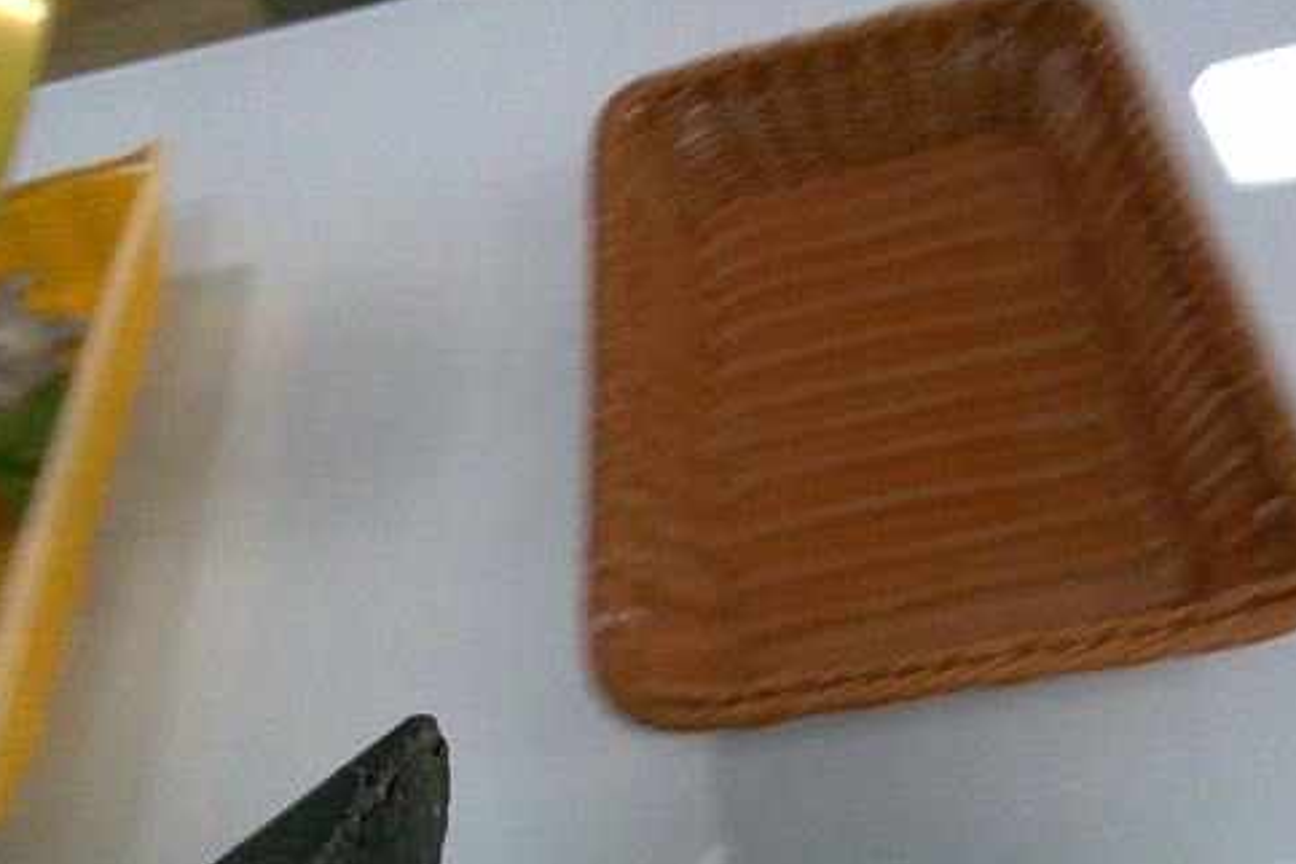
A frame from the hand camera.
The range from the camera to the basket is 46 cm.
Measured across, the basket comes to 24 cm.
